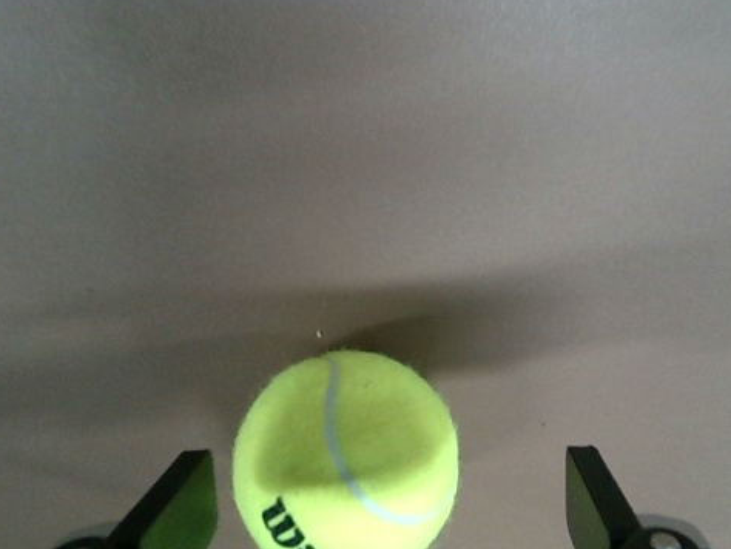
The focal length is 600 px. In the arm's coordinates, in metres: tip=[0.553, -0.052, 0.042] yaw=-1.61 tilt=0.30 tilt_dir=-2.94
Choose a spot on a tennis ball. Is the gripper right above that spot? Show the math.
Tennis ball: pixel (346, 444)
Going straight down, the gripper lands at: (391, 460)
Gap right in the picture: about -0.012 m
Gap up in the picture: about 0.008 m
Picture right, in the arm's axes = (cos(yaw), sin(yaw)) = (cos(-1.61), sin(-1.61)) = (-0.039, -0.999)
Picture up, in the arm's axes = (-sin(yaw), cos(yaw)) = (0.999, -0.039)
Move = gap right * picture right + gap up * picture up = -0.012 * (-0.039, -0.999) + 0.008 * (0.999, -0.039) = (0.008, 0.012) m
New position = tip + move = (0.553, -0.052) + (0.008, 0.012) = (0.561, -0.040) m
Length of the move = sqrt(0.008^2 + 0.012^2) = 0.014 m
Lined up (within 0.02 m)? 0.014 < 0.02, so yes
